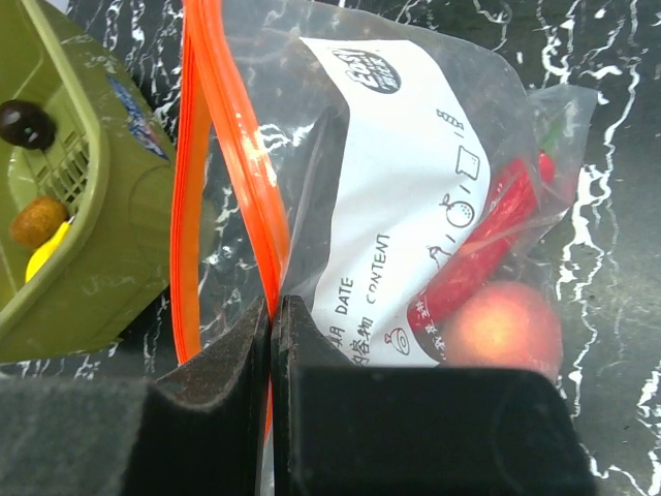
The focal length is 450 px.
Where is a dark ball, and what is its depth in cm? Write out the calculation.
Pixel: (25, 124)
Endpoints: (19, 146), (32, 102)
Size in pixels = √((32 − 19)² + (146 − 102)²) = 46 px
Real size ≈ 5.7 cm
Distance = focal length × real size ÷ size in pixels = 450 × 5.7 ÷ 46 = 55.8 cm
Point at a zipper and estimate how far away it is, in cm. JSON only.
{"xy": [246, 171], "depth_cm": 11.8}
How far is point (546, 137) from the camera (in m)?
0.33
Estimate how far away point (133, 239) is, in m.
0.36
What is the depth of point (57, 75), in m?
0.58
